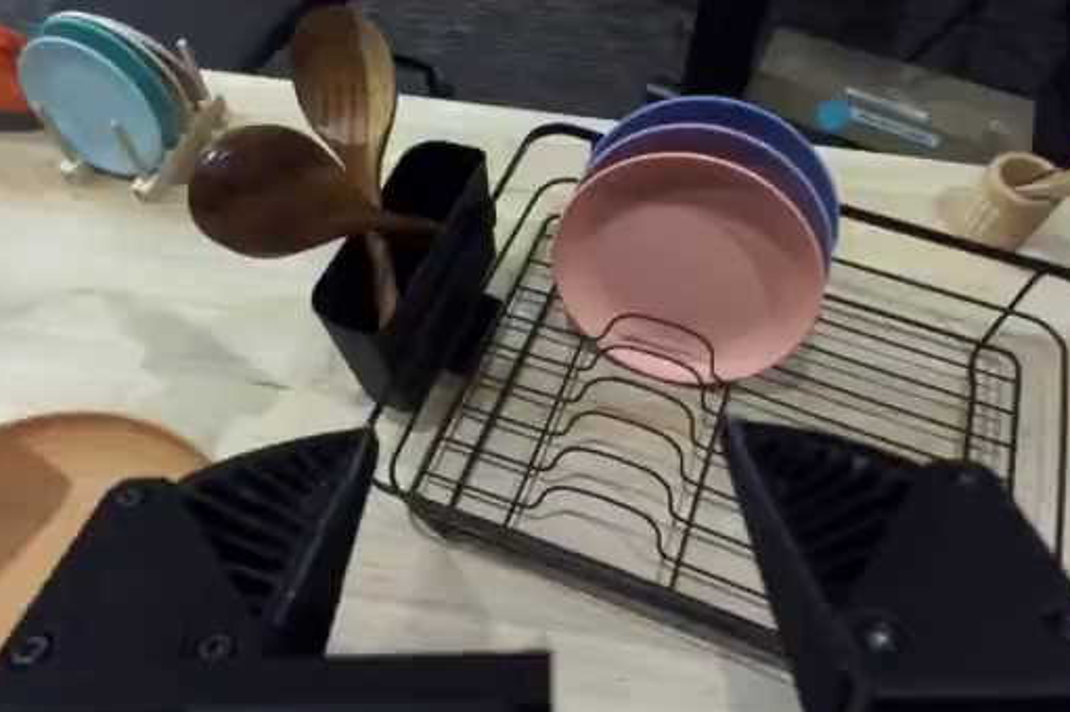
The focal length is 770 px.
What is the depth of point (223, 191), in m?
0.346
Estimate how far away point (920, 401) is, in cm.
55.1
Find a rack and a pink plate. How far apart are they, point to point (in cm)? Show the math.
Rack: pixel (560, 453), depth ≈ 50.1 cm
Pink plate: pixel (685, 248), depth ≈ 49.8 cm
Difference across the image ≈ 15.7 cm
Depth difference = 50.1 - 49.8 = 0.3 cm
Total distance = √(difference across the image² + depth difference²) = √(15.7² + 0.3²) = 15.7 cm
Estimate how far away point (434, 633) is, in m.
0.466
